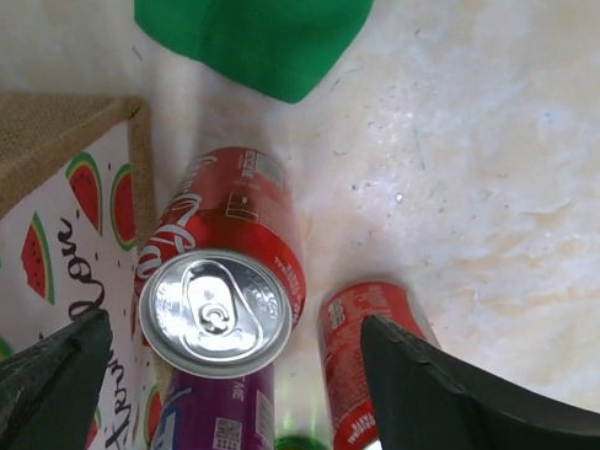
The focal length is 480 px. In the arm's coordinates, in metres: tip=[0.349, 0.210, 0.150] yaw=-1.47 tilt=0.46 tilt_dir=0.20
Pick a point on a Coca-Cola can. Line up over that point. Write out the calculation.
Coca-Cola can: at (219, 285)
Where the gripper would land: (239, 291)
Offset right in the image: about -0.007 m
Offset up in the image: about 0.002 m
Image right, in the arm's axes = (cos(yaw), sin(yaw)) = (cos(-1.47), sin(-1.47)) = (0.101, -0.995)
Image up, in the arm's axes = (-sin(yaw), cos(yaw)) = (0.995, 0.101)
Move = offset right * image right + offset up * image up = -0.007 * (0.101, -0.995) + 0.002 * (0.995, 0.101) = (0.001, 0.007) m
Goal = tip + move = (0.349, 0.210) + (0.001, 0.007) = (0.350, 0.217) m
Length of the move = sqrt(0.001^2 + 0.007^2) = 0.007 m
Lined up to begin with (within 0.02 m)? 0.007 < 0.02, so yes
